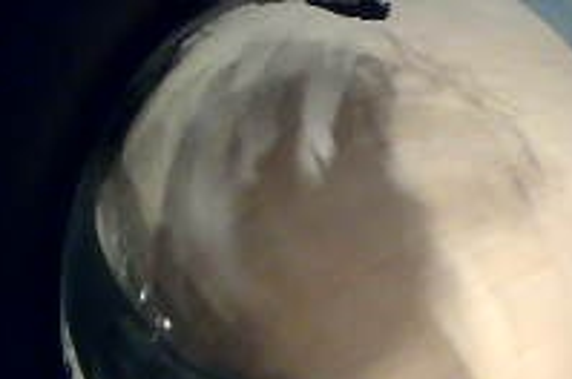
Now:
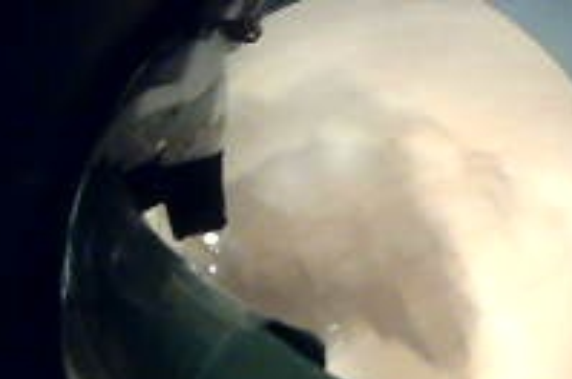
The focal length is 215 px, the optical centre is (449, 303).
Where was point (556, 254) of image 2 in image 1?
out of view
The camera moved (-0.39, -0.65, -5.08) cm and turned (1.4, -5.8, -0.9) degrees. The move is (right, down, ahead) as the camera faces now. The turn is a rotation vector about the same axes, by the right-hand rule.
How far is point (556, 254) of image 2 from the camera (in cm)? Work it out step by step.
Match in image 1: out of view, so can't triangulate
Depth ≈ 13.1 cm
